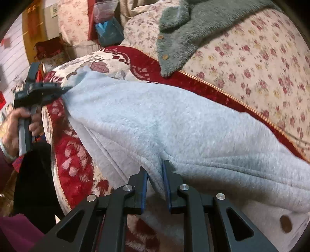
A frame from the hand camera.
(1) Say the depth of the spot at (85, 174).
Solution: ~16.5 cm
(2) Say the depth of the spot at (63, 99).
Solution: ~24.6 cm
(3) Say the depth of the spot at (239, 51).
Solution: ~25.1 cm
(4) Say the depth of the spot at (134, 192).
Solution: ~7.6 cm
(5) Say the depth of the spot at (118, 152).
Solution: ~14.4 cm
